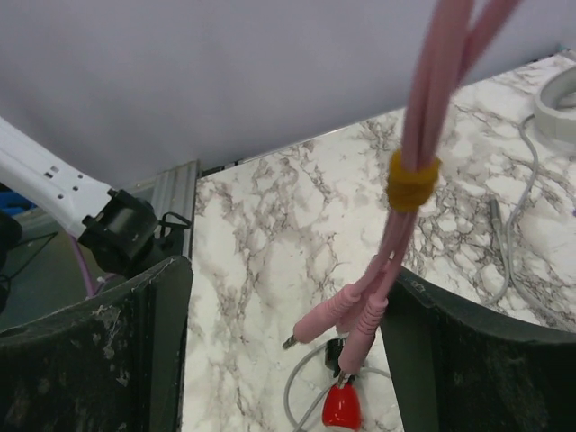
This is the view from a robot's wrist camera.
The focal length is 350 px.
From this vantage point, how far off is the point at (179, 148)?
714 mm.
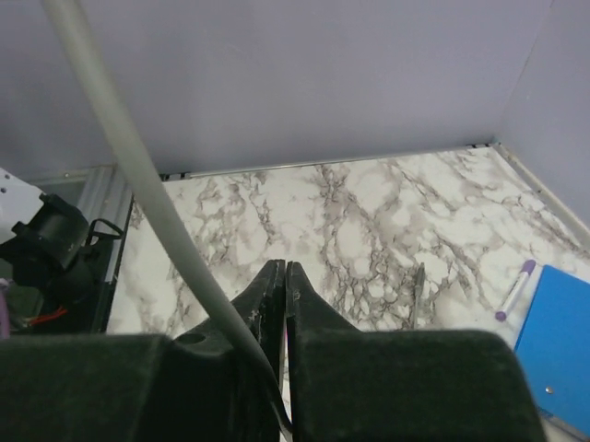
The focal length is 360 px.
From this vantage point, how far off is the point at (253, 426)?
69 mm.
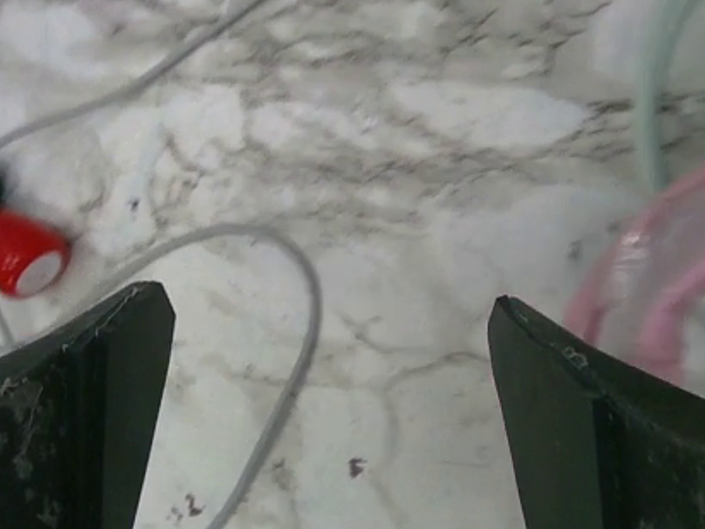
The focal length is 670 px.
From this vantage point, how far off is the point at (534, 243)?
255 mm.
